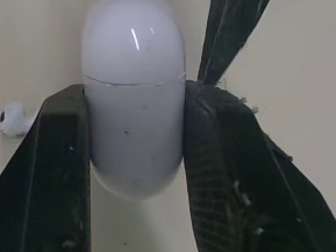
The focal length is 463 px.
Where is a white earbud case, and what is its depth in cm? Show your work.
Position in the image: (131, 95)
Opposite edges: (84, 88), (184, 88)
Span in pixels = 184 - 84 = 100 px
True span ~ 1.8 cm
Depth = focal length * true span / span in pixels = 463 * 1.8 / 100 = 8.3 cm
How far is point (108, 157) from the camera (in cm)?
8.6
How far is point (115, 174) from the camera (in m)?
0.087
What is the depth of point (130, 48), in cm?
8.7
